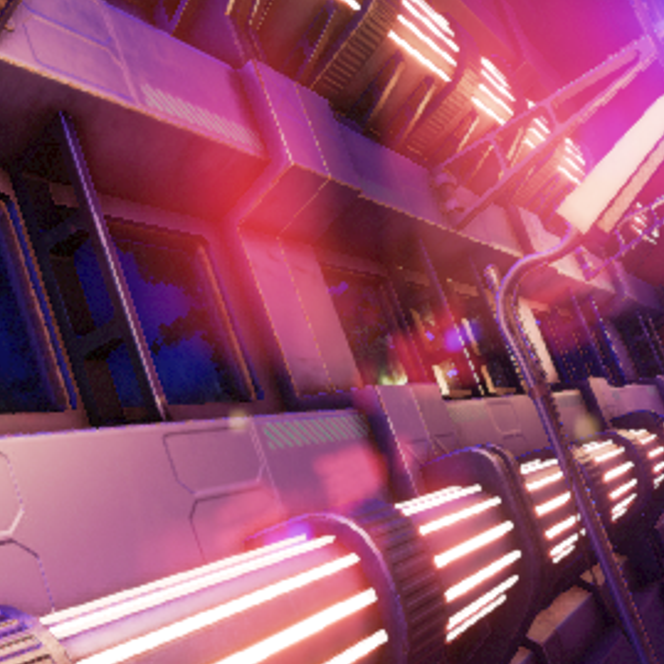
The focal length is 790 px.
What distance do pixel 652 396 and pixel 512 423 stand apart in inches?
269

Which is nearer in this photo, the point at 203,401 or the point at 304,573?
the point at 304,573

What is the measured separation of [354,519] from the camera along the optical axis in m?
3.16

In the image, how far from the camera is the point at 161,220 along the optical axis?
194 inches

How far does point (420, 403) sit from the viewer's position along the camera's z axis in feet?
16.8

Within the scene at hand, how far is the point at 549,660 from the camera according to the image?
5.75m

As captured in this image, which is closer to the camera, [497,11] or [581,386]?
[581,386]

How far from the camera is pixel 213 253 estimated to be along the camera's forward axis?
205 inches

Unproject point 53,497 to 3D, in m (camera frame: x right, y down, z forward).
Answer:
(-0.96, 0.59, 2.77)

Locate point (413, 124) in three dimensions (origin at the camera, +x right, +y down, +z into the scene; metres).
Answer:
(0.86, -2.06, 8.31)

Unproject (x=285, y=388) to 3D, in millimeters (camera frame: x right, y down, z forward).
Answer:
(-287, 389, 5087)

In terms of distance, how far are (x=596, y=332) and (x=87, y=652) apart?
12.8m

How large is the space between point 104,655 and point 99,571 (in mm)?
800

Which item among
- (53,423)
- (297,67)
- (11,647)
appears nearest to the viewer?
(11,647)

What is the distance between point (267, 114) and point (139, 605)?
368 cm

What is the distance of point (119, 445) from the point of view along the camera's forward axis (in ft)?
10.2

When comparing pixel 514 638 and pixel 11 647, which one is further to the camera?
pixel 514 638

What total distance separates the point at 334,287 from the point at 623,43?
1560cm

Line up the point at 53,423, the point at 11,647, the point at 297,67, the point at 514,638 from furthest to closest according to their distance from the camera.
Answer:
1. the point at 297,67
2. the point at 514,638
3. the point at 53,423
4. the point at 11,647

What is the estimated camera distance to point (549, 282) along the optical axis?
10.7 meters

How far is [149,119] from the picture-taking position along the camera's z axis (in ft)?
14.3

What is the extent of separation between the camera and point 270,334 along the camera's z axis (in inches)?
203

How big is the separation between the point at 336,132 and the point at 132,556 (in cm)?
385
